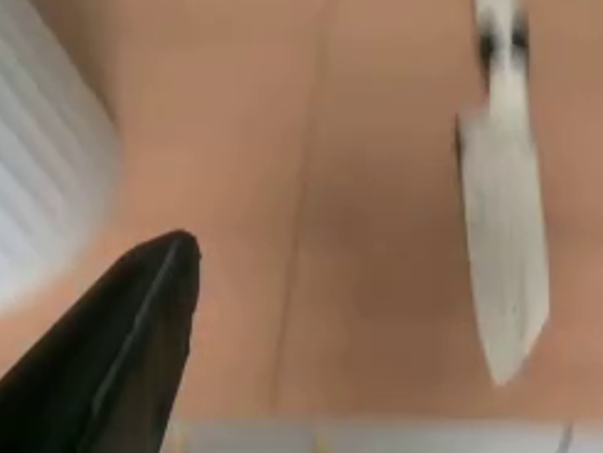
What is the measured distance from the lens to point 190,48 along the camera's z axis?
503 mm

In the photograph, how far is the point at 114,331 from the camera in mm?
106

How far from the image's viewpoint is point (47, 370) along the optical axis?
3.92 inches

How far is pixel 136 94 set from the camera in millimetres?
507
